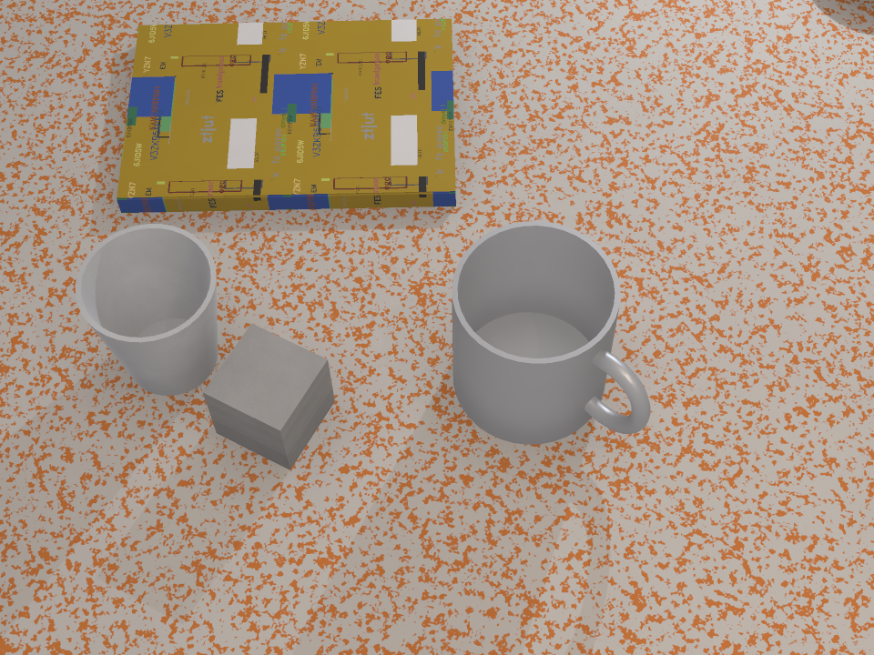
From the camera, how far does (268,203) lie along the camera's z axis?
873mm

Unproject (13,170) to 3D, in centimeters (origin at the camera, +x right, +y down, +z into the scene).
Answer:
(-27.0, -10.0, 89.8)

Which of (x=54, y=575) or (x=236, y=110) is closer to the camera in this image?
(x=54, y=575)

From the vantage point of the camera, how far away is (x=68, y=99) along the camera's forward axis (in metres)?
0.927

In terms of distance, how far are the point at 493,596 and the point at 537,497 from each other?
6.2cm

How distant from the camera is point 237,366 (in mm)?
765

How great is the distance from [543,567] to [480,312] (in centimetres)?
15.2

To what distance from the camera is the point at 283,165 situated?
87.8 centimetres

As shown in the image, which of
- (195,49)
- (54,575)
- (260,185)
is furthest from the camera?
(195,49)

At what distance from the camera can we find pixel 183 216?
0.877m

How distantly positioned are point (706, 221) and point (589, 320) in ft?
0.390

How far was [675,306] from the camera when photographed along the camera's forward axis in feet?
2.749

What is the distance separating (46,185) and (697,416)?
430 mm

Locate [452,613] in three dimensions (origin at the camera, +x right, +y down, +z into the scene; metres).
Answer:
(0.008, 0.151, 0.743)

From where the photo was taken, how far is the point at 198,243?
2.522ft

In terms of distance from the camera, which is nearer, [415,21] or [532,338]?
[532,338]

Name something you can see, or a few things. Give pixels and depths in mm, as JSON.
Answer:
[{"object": "book", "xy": [289, 116], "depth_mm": 898}, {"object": "cup", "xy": [154, 301], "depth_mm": 820}]

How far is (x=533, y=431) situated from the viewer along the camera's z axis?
779 millimetres
